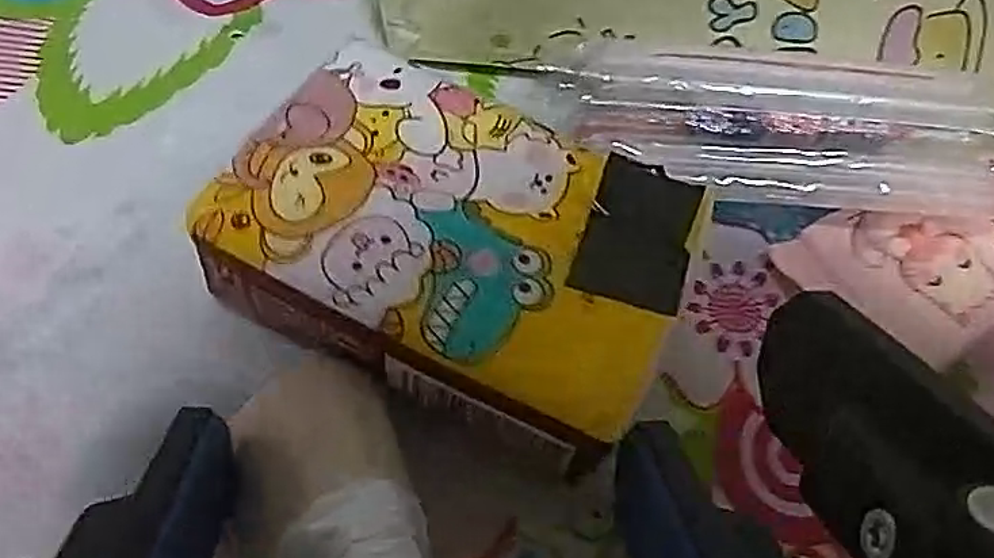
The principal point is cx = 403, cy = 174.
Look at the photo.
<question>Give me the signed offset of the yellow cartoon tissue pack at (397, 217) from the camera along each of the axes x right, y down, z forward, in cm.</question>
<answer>(-0.3, 0.1, 12.8)</answer>
